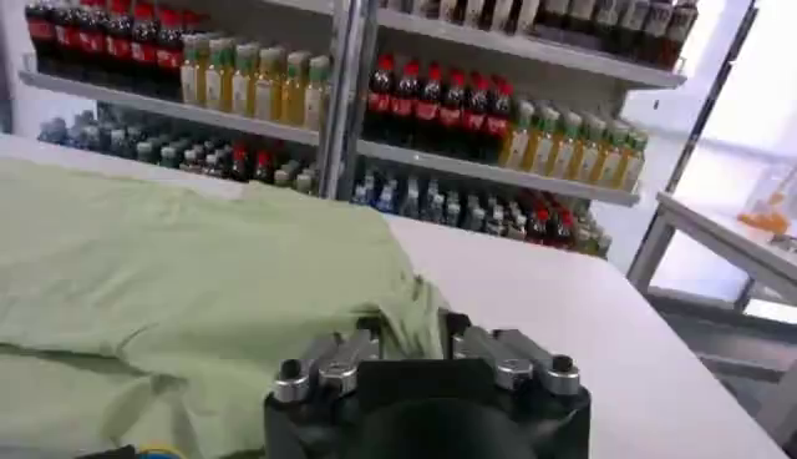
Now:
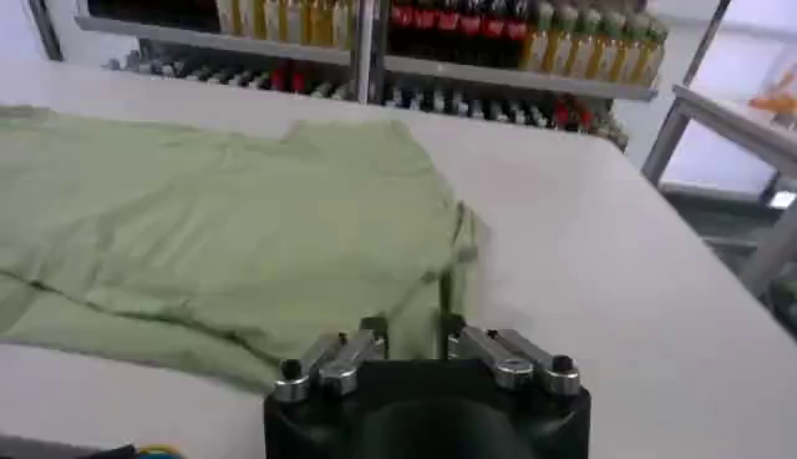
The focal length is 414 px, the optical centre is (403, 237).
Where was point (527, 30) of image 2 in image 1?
[507, 126]
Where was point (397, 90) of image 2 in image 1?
[370, 175]
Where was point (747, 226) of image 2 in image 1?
[724, 333]
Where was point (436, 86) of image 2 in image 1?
[410, 174]
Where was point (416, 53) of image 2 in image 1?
[391, 139]
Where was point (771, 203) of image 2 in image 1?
[747, 311]
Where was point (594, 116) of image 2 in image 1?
[573, 216]
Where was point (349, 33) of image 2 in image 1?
[321, 112]
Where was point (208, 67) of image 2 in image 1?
[167, 136]
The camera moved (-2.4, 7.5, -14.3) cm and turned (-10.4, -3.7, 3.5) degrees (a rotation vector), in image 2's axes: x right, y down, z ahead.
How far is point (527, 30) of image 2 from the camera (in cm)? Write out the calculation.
Match in image 1: (507, 126)
Lens distortion: small
Without the rotation = (507, 126) rotated by (10.4, 3.7, -3.5) degrees = (534, 29)
Parallax in x = 534 - 527 = 7 px, too small to triangulate
Depth by eye ≈ 127.3 cm
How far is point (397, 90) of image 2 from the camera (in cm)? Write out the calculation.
Match in image 1: (370, 175)
Lens distortion: small
Without the rotation = (370, 175) rotated by (10.4, 3.7, -3.5) degrees = (390, 97)
Parallax in x = 390 - 397 = -7 px, too small to triangulate
Depth by eye ≈ 152.4 cm
